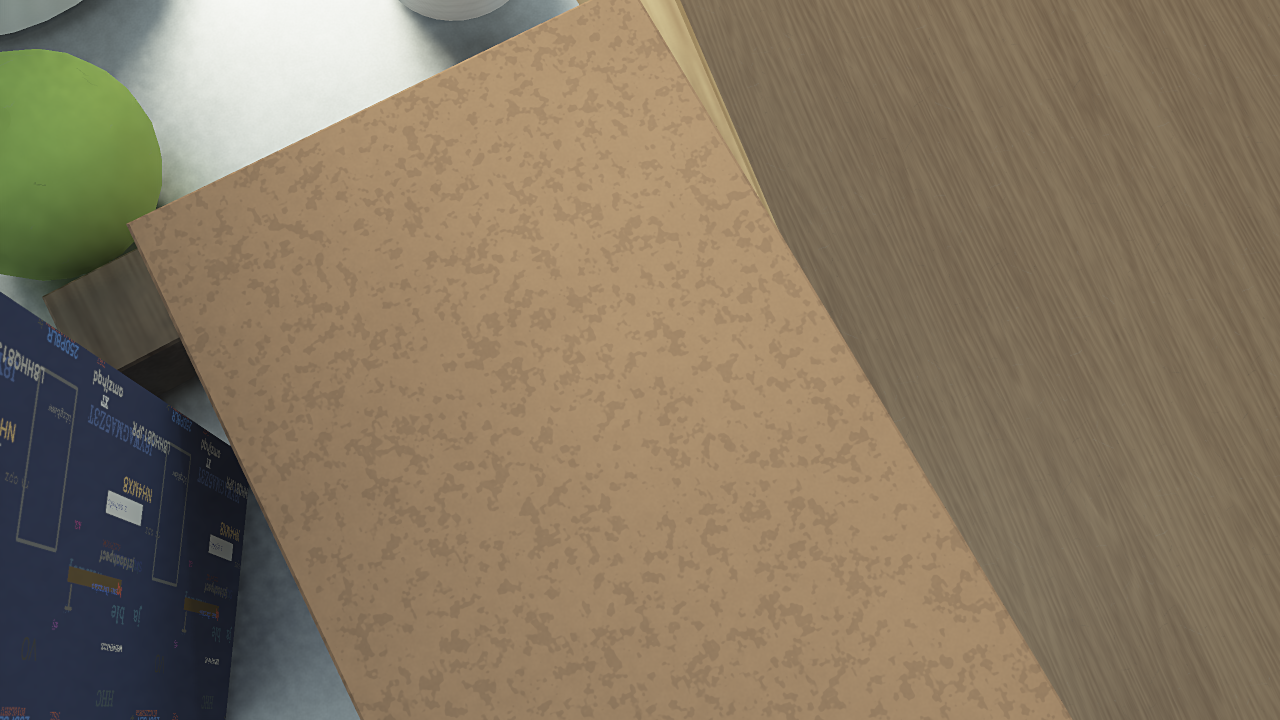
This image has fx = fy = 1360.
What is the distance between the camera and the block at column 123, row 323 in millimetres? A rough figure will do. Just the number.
368

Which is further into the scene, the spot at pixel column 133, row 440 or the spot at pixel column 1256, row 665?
spot at pixel column 1256, row 665

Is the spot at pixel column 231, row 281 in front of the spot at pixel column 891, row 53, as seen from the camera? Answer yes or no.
yes

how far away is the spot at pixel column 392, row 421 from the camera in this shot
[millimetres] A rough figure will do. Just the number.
314

